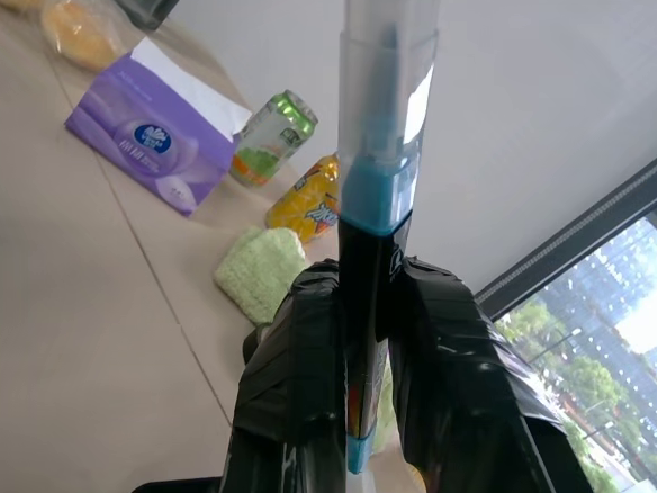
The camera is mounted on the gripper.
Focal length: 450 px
**between the surface at column 344, row 304 and the surface at column 172, row 193 which is further from camera
A) the surface at column 344, row 304
B) the surface at column 172, row 193**
B) the surface at column 172, row 193

**Which one is closer to the lens, the light blue cap located at column 372, row 194 or the surface at column 187, row 349, in this image?
A) the light blue cap located at column 372, row 194
B) the surface at column 187, row 349**
A) the light blue cap located at column 372, row 194

**Could you estimate how far the surface at column 344, row 202 is from the camera?
A) 7.2 cm
B) 4.1 cm**
A) 7.2 cm

**How long would a straight line from the light blue cap located at column 372, row 194 to the surface at column 172, row 193 be?
A) 31.9 cm
B) 13.9 cm
C) 48.3 cm
D) 21.1 cm**
A) 31.9 cm

**How far back from the lens is the surface at column 135, row 122?
A) 46.2 cm
B) 32.8 cm**
B) 32.8 cm

**camera to the surface at column 110, row 56 longer than camera to the surface at column 637, row 191?
A) Yes
B) No**
B) No

**What is the Euclidean distance between the surface at column 187, row 349 and the surface at column 344, row 202?
A) 23.7 cm
B) 44.0 cm**
A) 23.7 cm

